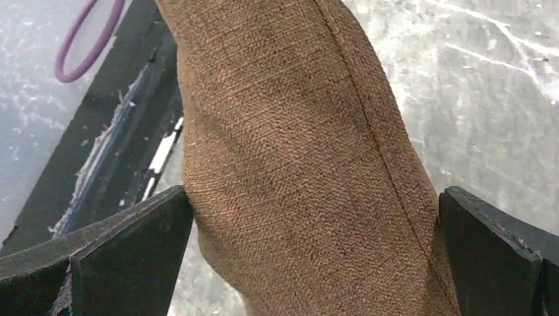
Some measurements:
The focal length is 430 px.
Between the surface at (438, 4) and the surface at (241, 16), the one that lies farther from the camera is the surface at (438, 4).
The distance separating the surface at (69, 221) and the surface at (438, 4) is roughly thirty-three centimetres.
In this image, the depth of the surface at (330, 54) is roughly thirteen centimetres.
